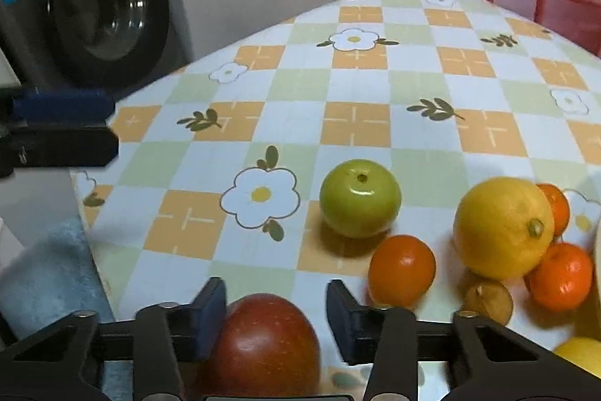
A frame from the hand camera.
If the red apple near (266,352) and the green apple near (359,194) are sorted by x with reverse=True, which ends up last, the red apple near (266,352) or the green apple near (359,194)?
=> The red apple
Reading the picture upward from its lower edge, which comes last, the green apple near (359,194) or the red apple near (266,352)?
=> The green apple
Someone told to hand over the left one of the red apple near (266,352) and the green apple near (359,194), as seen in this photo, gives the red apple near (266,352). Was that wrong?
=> No
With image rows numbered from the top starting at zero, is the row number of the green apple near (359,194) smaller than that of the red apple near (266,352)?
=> Yes
